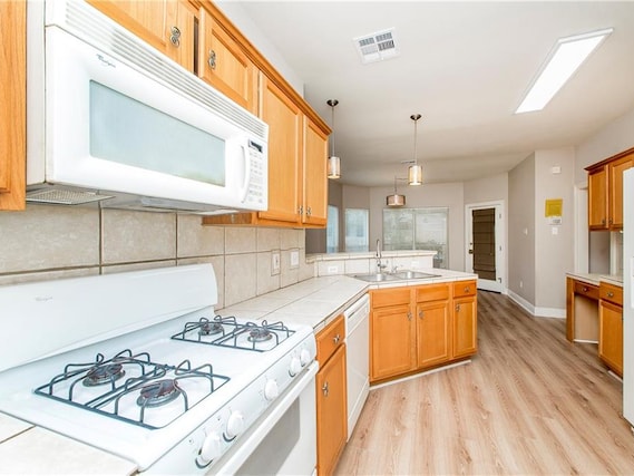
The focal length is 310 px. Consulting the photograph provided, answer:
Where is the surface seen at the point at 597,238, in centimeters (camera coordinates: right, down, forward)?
(372, 0, 407)

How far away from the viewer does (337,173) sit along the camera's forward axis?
297 centimetres

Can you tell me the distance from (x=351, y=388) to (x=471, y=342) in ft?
5.42

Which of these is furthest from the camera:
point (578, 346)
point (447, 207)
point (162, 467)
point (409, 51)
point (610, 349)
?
point (447, 207)

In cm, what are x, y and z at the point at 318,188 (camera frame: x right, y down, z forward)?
(1, -34, 216)

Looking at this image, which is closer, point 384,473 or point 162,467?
point 162,467

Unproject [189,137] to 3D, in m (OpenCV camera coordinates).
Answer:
(-0.36, -0.29, 0.89)

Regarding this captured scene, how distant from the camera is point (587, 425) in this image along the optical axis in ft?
6.43

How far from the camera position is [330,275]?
9.58ft

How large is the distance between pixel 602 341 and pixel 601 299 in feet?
1.21

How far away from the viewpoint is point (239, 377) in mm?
780

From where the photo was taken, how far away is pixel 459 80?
256 cm

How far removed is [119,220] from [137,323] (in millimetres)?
353

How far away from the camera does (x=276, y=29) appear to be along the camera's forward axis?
76.9 inches

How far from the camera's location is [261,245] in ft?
6.38

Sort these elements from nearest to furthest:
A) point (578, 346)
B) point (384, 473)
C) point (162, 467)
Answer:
1. point (162, 467)
2. point (384, 473)
3. point (578, 346)

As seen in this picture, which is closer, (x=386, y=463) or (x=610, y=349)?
(x=386, y=463)

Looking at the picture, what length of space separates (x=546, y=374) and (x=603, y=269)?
233 cm

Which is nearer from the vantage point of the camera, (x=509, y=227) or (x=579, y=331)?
(x=579, y=331)

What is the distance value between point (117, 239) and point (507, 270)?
667cm

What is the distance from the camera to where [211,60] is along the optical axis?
3.68 feet

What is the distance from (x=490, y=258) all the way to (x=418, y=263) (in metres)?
3.99

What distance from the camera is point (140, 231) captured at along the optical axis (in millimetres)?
1140
